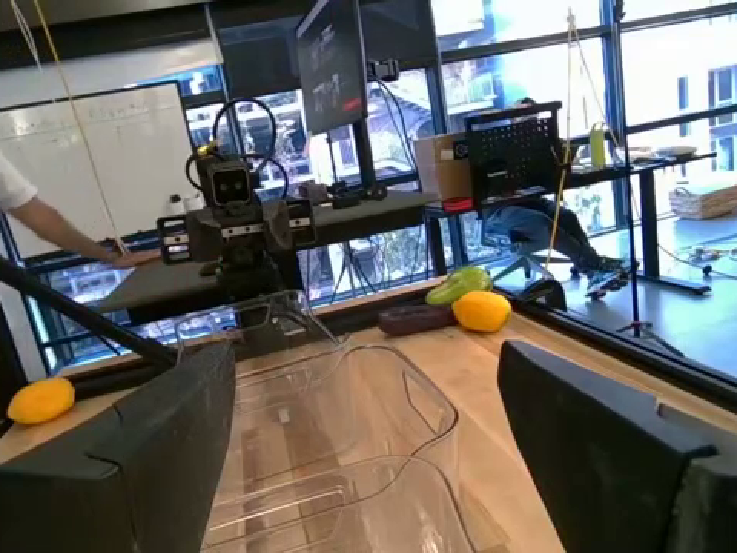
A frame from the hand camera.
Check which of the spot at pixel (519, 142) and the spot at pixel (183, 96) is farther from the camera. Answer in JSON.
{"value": "spot at pixel (183, 96)"}
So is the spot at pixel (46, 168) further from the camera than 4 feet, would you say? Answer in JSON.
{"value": true}
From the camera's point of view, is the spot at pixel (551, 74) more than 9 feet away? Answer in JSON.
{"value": true}
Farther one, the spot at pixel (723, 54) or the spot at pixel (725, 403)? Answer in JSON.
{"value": "spot at pixel (723, 54)"}
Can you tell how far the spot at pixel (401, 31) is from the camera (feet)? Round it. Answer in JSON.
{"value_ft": 11}
